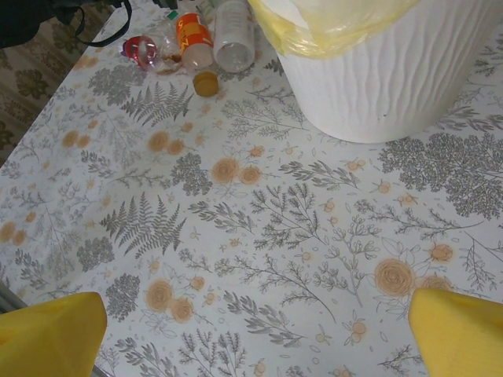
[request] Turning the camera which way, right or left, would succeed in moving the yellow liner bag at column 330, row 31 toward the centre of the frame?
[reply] Right
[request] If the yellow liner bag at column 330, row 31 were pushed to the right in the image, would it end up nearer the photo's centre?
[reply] No
